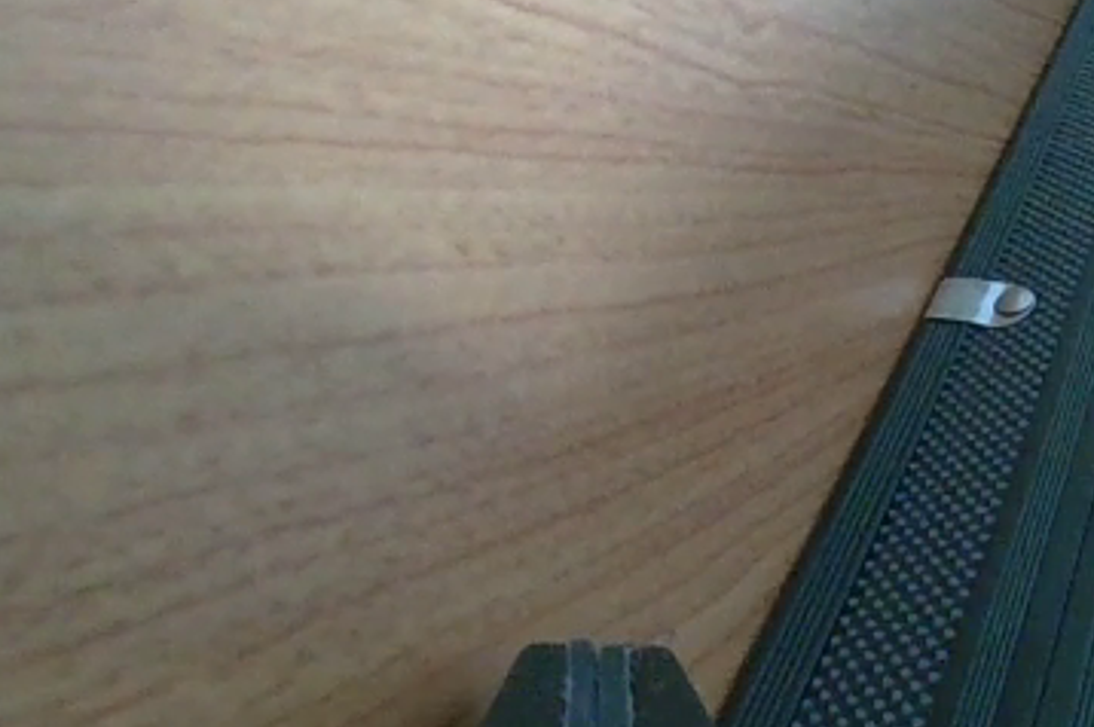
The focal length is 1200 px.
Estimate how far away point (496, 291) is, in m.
0.100
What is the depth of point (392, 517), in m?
0.089
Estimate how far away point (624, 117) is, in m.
0.116
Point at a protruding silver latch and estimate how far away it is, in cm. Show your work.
Pixel: (985, 303)
Edge pixels: (930, 302), (1034, 302)
Size in pixels = 1034 - 930 = 104 px
Actual size: about 1.6 cm
Distance from the camera = focal length * actual size / size in pixels = 1200 * 1.6 / 104 = 18.5 cm
